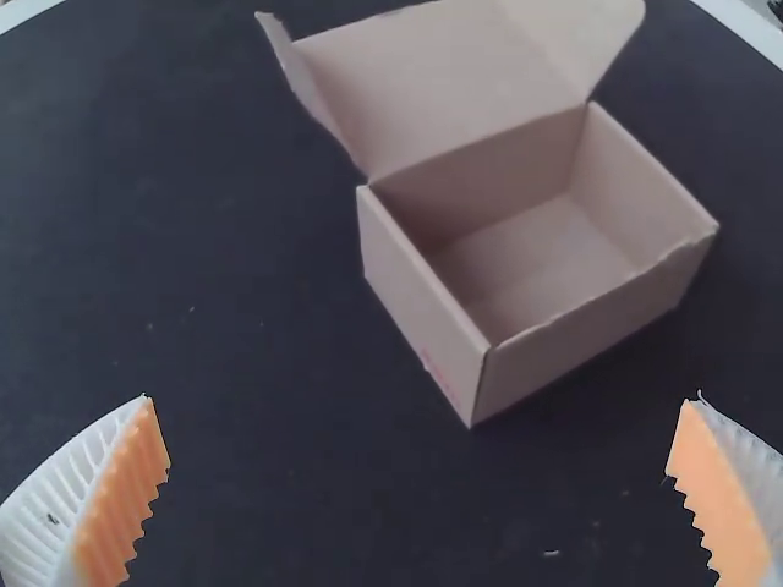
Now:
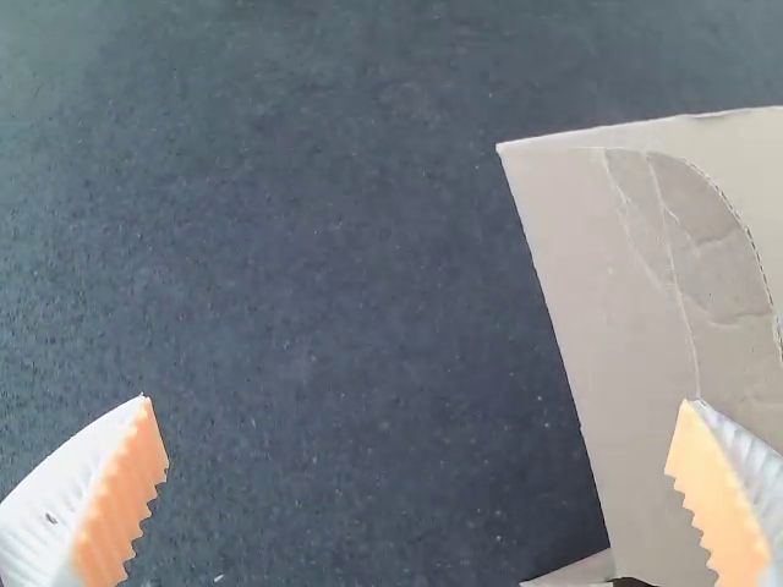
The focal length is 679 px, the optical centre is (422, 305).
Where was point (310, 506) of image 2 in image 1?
[240, 262]
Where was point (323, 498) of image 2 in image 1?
[247, 257]
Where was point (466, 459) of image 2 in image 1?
[324, 225]
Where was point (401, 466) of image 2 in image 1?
[288, 234]
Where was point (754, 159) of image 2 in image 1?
[428, 21]
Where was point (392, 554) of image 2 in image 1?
[287, 276]
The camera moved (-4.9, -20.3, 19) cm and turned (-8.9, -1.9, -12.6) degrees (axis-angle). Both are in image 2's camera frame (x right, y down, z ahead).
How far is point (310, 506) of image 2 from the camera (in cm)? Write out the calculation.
Match in image 1: (240, 262)
Lens distortion: too large to triangulate
Depth ≈ 25.4 cm
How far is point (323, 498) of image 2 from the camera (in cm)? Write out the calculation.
Match in image 1: (247, 257)
Lens distortion: too large to triangulate
Depth ≈ 25.6 cm
